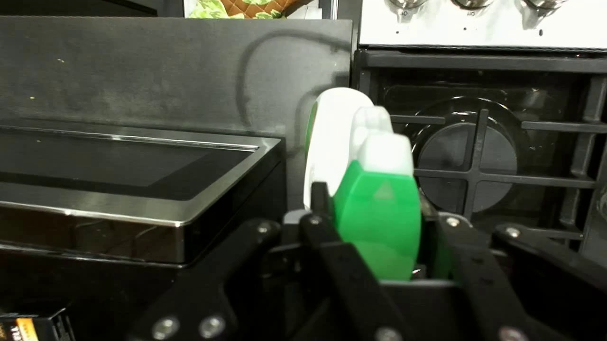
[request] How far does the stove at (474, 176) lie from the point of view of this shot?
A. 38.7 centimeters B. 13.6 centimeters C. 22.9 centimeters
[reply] A
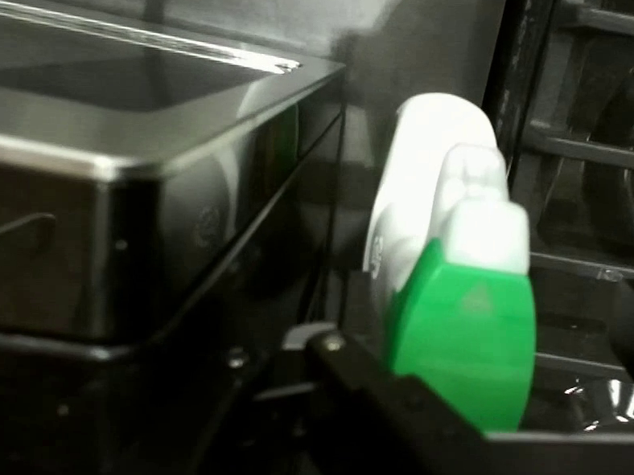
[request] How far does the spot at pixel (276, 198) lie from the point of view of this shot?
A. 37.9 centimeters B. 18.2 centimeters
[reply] B
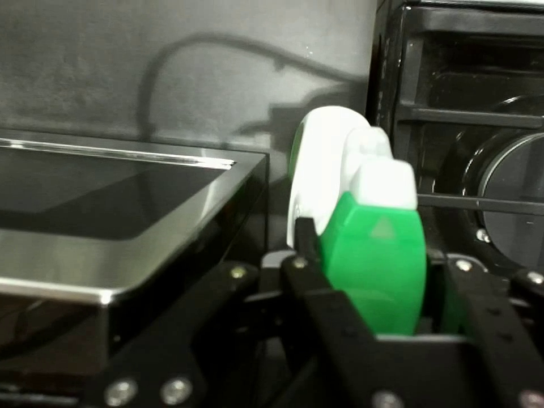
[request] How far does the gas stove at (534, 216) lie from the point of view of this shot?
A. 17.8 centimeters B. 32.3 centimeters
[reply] B
